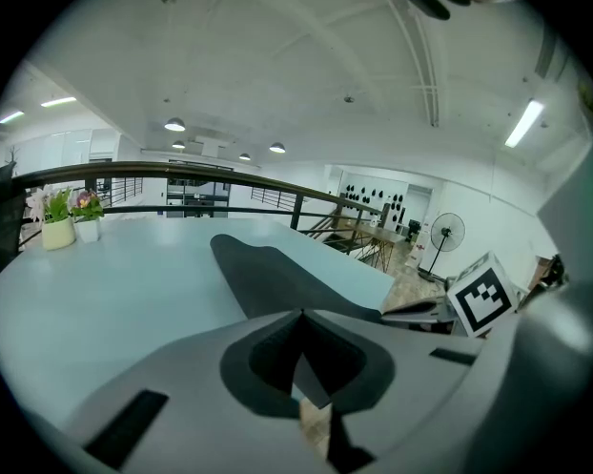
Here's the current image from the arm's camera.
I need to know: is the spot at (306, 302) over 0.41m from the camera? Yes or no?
no
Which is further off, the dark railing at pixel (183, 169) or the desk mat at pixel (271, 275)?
dark railing
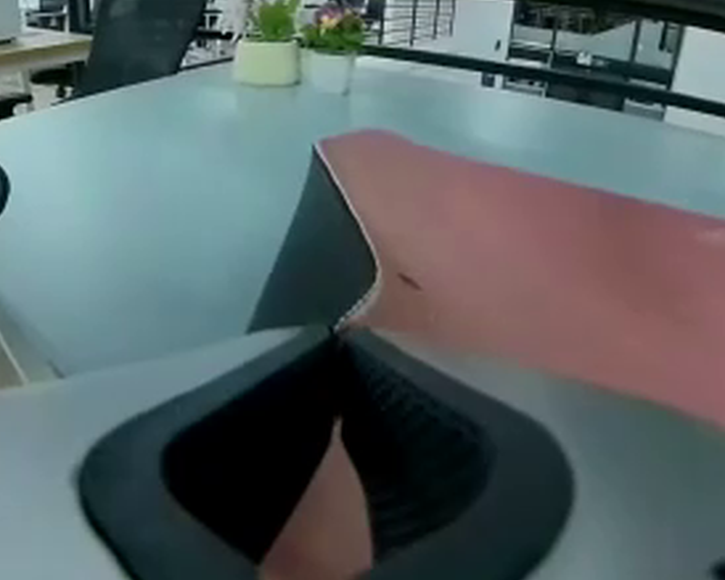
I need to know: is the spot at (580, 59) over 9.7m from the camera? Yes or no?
no
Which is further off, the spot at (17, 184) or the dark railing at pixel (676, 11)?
dark railing at pixel (676, 11)
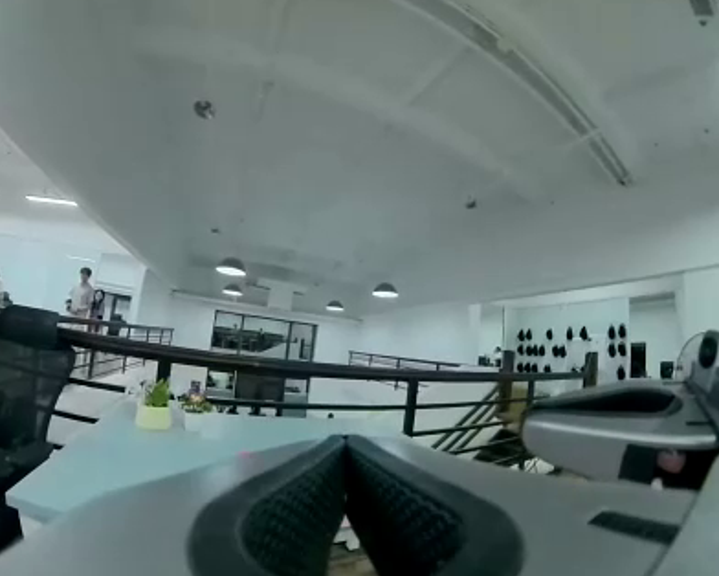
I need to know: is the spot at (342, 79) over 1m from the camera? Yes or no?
yes
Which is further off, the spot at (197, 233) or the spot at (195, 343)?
spot at (195, 343)
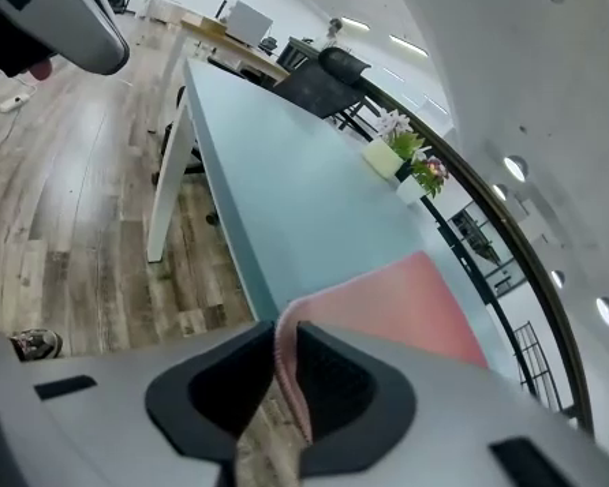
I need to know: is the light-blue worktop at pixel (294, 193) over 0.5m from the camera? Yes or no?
no
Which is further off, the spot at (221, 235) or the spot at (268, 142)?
spot at (221, 235)
